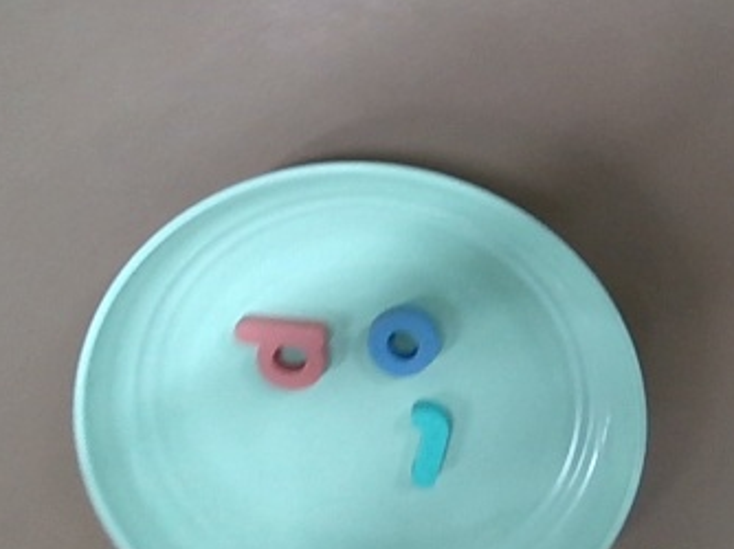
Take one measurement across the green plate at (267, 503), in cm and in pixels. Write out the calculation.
Actual span ≈ 19.7 cm
Edge pixels: (75, 417), (644, 417)
Span in the image = 644 − 75 = 569 px
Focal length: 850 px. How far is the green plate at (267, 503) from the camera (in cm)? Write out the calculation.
Distance = focal length × actual span ÷ span in the image = 850 × 19.7 ÷ 569 = 29.4 cm
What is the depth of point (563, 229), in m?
0.304
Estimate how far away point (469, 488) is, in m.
0.321
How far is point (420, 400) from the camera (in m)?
0.312
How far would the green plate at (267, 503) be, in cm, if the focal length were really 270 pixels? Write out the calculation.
Distance = focal length × actual span ÷ span in the image = 270 × 19.7 ÷ 569 = 9.3 cm
